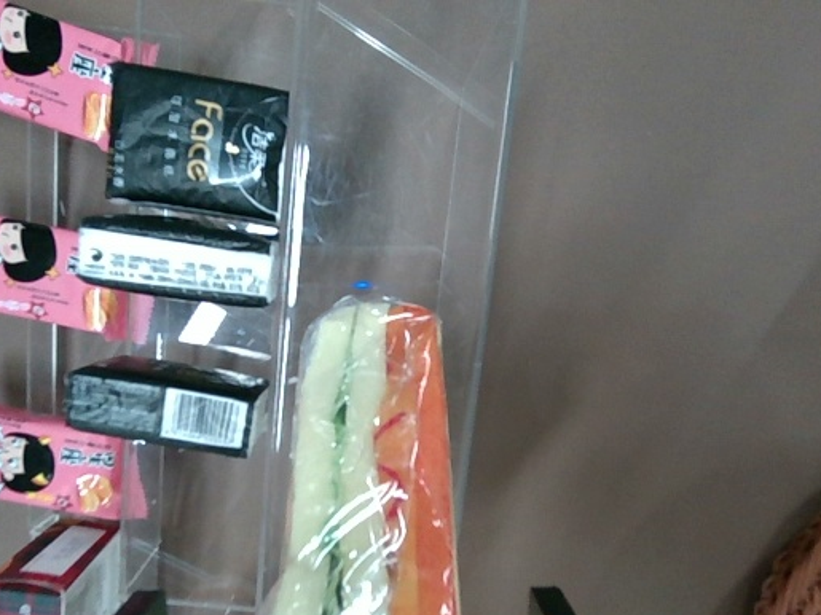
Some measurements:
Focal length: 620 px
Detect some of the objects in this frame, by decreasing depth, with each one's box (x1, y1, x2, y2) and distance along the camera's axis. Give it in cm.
- black packaged soap: [107, 64, 289, 221]; 24.1 cm
- black packaged soap: [64, 355, 268, 457]; 23.7 cm
- black packaged soap: [75, 215, 274, 306]; 22.8 cm

